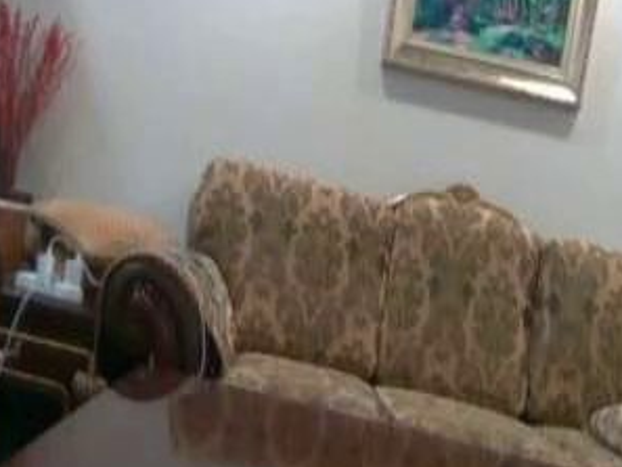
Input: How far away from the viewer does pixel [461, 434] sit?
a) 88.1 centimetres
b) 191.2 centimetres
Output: b
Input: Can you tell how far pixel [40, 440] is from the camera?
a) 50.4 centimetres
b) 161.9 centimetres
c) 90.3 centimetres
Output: c
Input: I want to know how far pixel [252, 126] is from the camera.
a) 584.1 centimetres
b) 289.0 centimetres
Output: b
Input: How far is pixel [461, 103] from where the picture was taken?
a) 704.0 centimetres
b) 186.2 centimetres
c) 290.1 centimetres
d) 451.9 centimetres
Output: c
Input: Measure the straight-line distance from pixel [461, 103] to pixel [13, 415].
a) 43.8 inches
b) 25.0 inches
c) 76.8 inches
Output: c
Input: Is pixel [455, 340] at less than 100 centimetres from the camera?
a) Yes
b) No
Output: b
